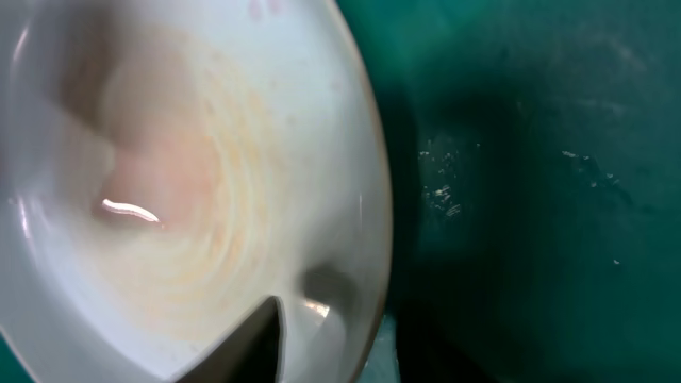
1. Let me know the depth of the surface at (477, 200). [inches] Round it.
3
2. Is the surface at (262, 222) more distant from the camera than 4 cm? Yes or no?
Yes
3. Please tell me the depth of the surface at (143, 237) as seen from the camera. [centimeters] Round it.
13
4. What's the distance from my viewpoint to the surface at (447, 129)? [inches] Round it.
3
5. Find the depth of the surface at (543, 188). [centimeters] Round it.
8
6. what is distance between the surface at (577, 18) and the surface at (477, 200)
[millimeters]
44
